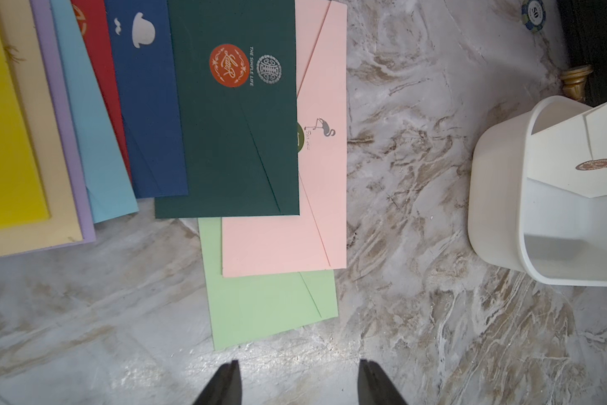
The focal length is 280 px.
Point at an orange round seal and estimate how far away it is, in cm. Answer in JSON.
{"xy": [229, 65], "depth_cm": 22.0}
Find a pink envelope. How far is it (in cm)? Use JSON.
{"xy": [268, 244], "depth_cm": 23.5}
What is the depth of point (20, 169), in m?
0.168
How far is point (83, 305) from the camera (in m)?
0.191
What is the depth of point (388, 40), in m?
0.274
